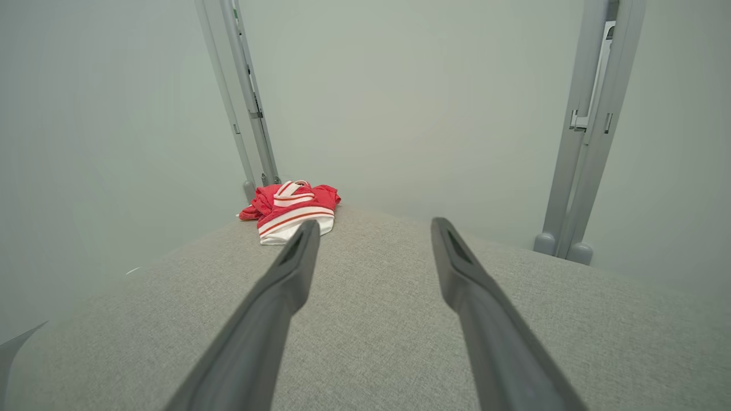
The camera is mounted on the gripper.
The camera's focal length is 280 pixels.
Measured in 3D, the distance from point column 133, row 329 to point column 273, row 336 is 14 inches.
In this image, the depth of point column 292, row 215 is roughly 17 inches.
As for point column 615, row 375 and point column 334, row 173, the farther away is point column 334, row 173.
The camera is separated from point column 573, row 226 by 23 inches.
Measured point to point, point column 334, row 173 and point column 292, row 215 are 22 inches apart.
